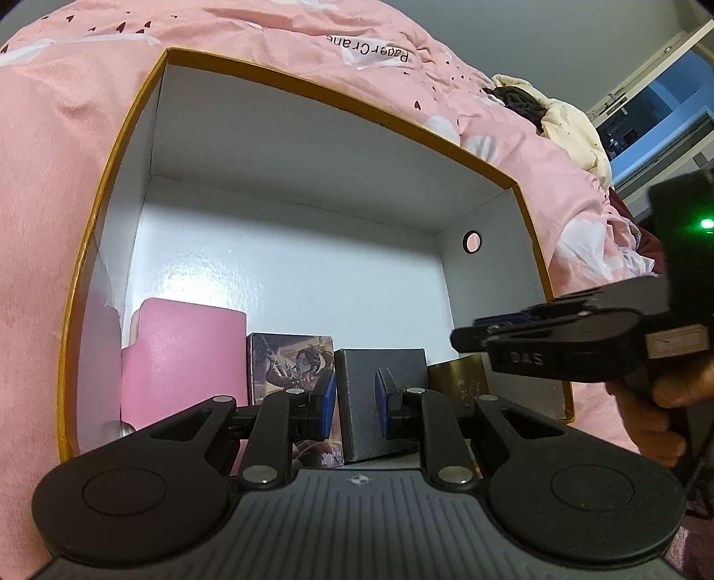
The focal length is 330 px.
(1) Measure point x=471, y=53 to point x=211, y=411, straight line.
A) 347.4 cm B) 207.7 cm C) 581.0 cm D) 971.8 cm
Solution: B) 207.7 cm
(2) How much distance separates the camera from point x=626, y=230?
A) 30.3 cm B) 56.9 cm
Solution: B) 56.9 cm
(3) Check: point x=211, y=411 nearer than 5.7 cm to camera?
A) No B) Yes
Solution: A) No
